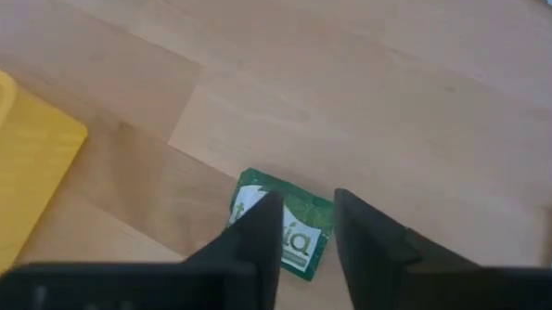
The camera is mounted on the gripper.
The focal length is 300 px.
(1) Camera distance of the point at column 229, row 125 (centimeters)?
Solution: 15.8 centimeters
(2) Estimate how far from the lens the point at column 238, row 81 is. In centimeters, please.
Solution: 16.0 centimeters
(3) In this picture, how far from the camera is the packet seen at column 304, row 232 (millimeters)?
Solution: 140 millimeters
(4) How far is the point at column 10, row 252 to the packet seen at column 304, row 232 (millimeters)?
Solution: 146 millimeters
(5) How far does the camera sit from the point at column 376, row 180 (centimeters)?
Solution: 14.2 centimeters
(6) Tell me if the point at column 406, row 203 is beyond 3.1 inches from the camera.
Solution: yes
